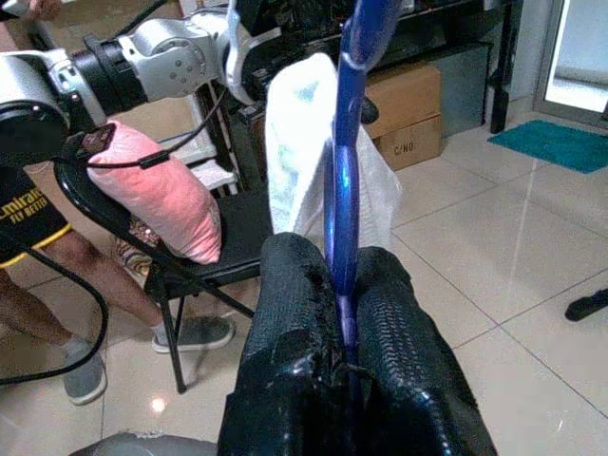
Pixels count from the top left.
Operator: How far away from the viewer does the surface at (174, 226) sit?
Robot: Roughly 0.870 m
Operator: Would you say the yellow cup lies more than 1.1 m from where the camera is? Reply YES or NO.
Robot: I don't see the yellow cup anywhere in the frame.
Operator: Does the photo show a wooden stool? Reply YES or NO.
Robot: NO
Operator: How far back from the lens is the pink cushion?
Robot: Roughly 0.823 m
Operator: How far does the surface at (294, 247) lie from the point of view of this shot?
Robot: Roughly 0.084 m
